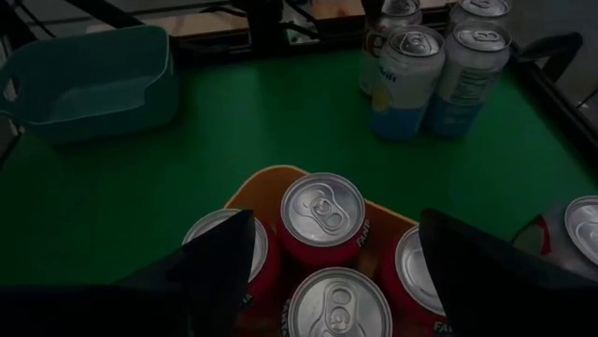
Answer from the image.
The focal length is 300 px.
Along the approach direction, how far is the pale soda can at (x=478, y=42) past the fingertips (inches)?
About 9.0 inches
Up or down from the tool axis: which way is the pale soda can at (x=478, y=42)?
Up
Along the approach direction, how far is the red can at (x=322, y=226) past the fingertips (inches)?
About 2.7 inches
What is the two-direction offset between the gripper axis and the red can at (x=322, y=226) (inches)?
Right 0.1 inches / down 1.7 inches
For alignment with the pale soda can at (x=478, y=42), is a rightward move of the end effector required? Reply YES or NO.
YES
